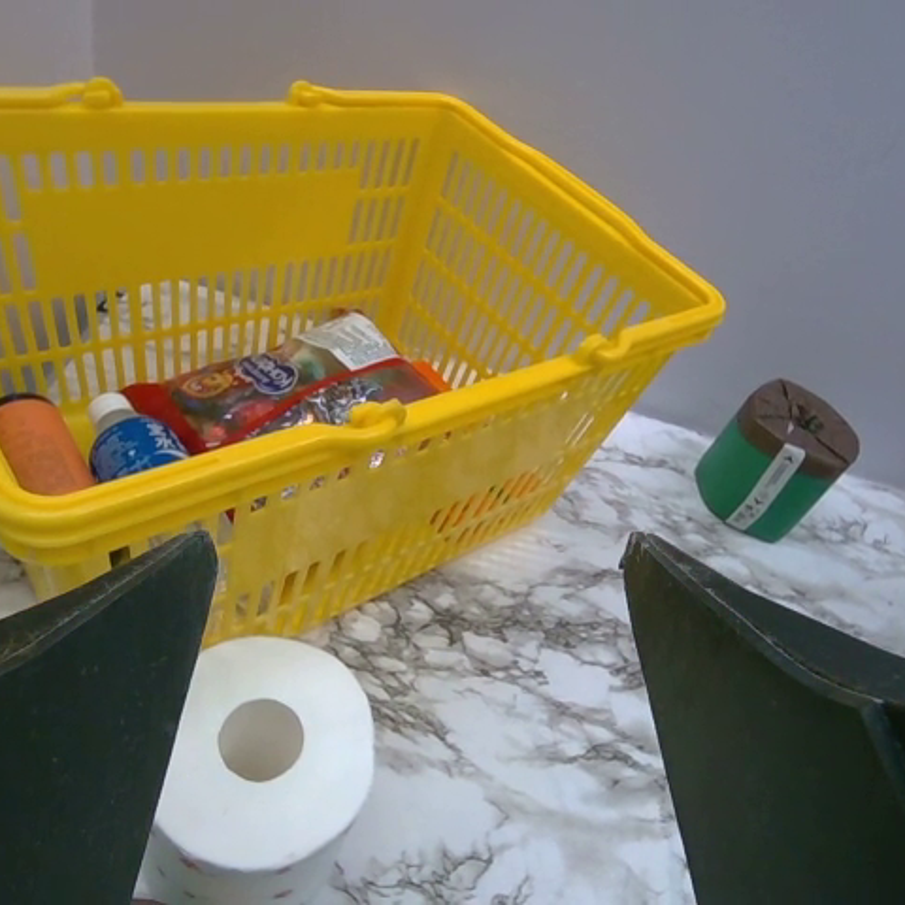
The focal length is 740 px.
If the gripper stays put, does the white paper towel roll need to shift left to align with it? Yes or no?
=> No.
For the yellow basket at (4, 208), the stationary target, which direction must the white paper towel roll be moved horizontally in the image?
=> left
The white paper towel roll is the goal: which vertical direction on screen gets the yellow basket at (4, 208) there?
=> down
